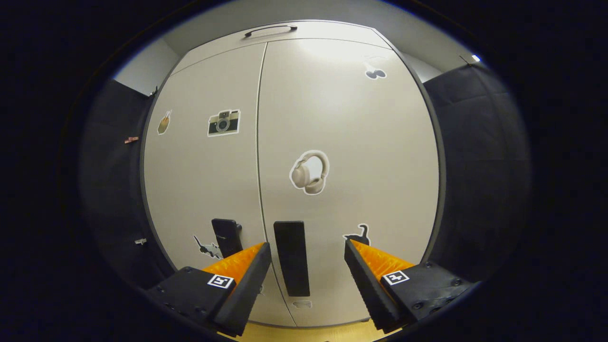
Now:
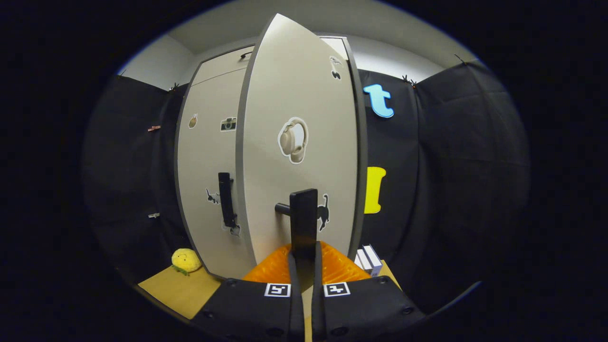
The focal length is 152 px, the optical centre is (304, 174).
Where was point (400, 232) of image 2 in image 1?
hidden
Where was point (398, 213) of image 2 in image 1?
hidden
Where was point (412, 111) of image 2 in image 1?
hidden
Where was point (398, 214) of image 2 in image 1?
hidden
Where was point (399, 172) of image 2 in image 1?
hidden
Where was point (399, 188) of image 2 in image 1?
hidden
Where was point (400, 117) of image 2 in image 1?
hidden
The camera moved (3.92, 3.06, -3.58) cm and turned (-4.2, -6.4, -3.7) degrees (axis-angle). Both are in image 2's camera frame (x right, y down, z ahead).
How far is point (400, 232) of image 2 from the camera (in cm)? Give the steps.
Match in image 1: hidden, so can't triangulate
Depth ≈ 68.0 cm
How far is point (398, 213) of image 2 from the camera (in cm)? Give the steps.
Match in image 1: hidden, so can't triangulate
Depth ≈ 67.5 cm
